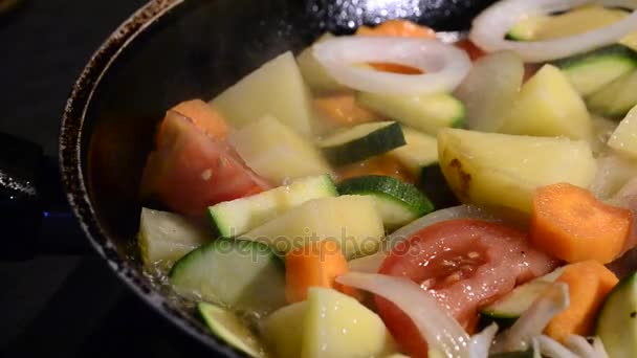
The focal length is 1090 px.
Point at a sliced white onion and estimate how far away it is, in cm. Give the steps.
Location: (396, 52)
Edges: (314, 57), (467, 69)
Size in pixels = sqrt((467 - 314)^2 + (69 - 57)^2) = 153 px
Real size: about 6.3 cm
Depth = focal length * real size / size in pixels = 1090 * 6.3 / 153 = 44.9 cm
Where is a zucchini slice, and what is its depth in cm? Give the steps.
Location: (267, 205)
Edges: (213, 224), (333, 182)
Size in pixels = sqrt((333 - 213)^2 + (224 - 182)^2) = 127 px
Real size: about 4.3 cm
Depth = focal length * real size / size in pixels = 1090 * 4.3 / 127 = 36.9 cm
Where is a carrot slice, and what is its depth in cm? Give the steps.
Location: (577, 224)
Edges: (533, 210), (625, 240)
Size in pixels = sqrt((625 - 533)^2 + (240 - 210)^2) = 97 px
Real size: about 3.2 cm
Depth = focal length * real size / size in pixels = 1090 * 3.2 / 97 = 36.0 cm
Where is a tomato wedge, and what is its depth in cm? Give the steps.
Location: (195, 170)
Edges: (150, 155), (262, 191)
Size in pixels = sqrt((262 - 150)^2 + (191 - 155)^2) = 118 px
Real size: about 4.2 cm
Depth = focal length * real size / size in pixels = 1090 * 4.2 / 118 = 38.8 cm
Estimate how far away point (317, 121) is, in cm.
43.5
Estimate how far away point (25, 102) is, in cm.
53.0
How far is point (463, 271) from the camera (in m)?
0.348
